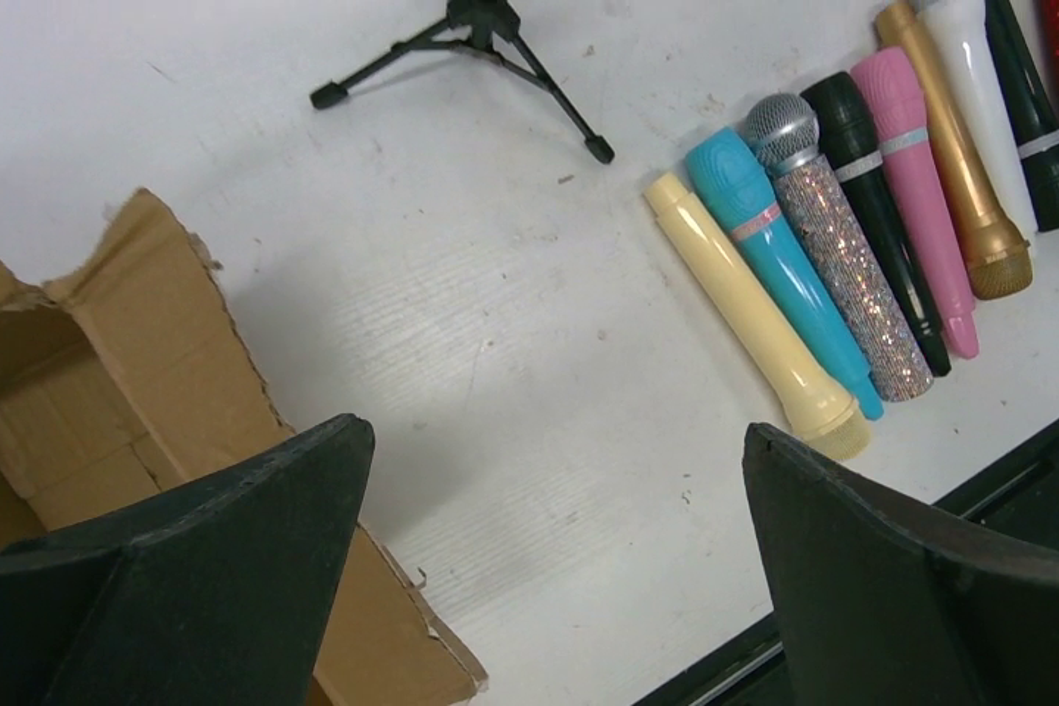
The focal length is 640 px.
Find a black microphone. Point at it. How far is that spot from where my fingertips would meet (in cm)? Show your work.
Where the fingertips would meet: at (553, 433), depth: about 14.9 cm
Black microphone: at (846, 121), depth: about 44.1 cm
Forward = object depth - fingertip depth = 44.1 - 14.9 = 29.2 cm
Right of the fingertips: about 19.4 cm
Down from the fingertips: about -18.4 cm
Straight-line distance = sqrt(forward^2 + right^2 + down^2) = sqrt(29.2^2 + 19.4^2 + (-18.4)^2) = 39.6 cm
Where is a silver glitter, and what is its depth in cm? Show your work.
Location: (806, 187)
Opposite edges: (797, 168), (912, 398)
Span in the image = sqrt((912 - 797)^2 + (398 - 168)^2) = 257 px
Real span: about 18.4 cm
Depth = focal length * real span / span in the image = 640 * 18.4 / 257 = 45.8 cm
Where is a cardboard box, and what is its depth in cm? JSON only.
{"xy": [87, 449], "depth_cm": 37.1}
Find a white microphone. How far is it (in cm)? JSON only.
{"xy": [997, 146], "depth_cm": 47.2}
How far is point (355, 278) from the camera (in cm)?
40.9
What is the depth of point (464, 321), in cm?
42.3
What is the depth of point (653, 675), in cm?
44.8
